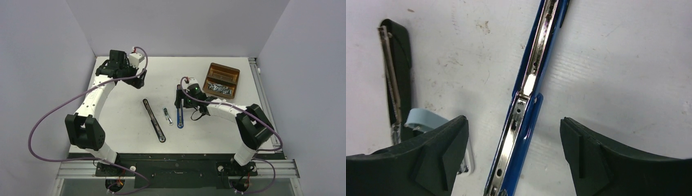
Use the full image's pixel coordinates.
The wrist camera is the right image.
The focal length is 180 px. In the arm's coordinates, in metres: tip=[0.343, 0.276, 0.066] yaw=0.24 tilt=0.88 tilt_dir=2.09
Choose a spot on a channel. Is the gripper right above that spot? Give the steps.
Channel: at (513, 122)
Going straight down, the gripper lands at: (524, 114)
Gap right in the image ≈ -0.013 m
Gap up in the image ≈ -0.009 m
Image right, in the arm's axes = (cos(yaw), sin(yaw)) = (cos(0.24), sin(0.24)) = (0.971, 0.238)
Image up, in the arm's axes = (-sin(yaw), cos(yaw)) = (-0.238, 0.971)
Move = gap right × image right + gap up × image up = -0.013 × (0.971, 0.238) + (-0.009) × (-0.238, 0.971) = (-0.010, -0.012) m
Goal = tip + move = (0.343, 0.276) + (-0.010, -0.012) = (0.333, 0.264) m
Length of the move = √((-0.010)² + (-0.012)²) = 0.016 m
Lined up (within 0.02 m)? 0.016 < 0.02, so yes
